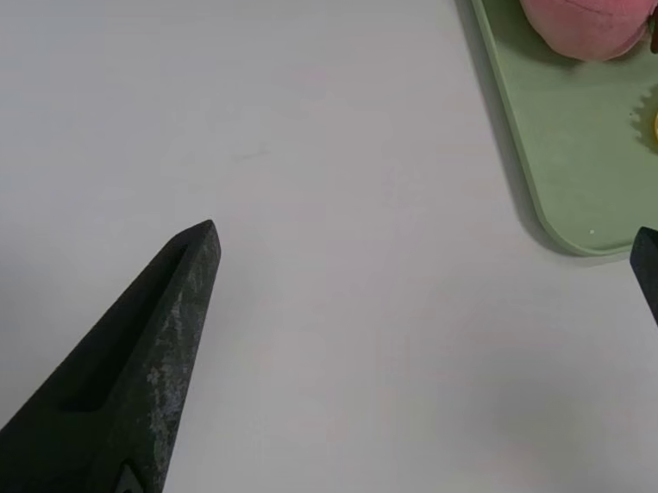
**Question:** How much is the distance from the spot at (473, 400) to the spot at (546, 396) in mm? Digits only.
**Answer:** 41

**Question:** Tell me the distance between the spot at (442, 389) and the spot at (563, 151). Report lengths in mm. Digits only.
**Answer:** 159

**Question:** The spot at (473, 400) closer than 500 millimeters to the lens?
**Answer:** yes

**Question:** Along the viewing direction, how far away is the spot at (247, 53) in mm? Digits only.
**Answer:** 321

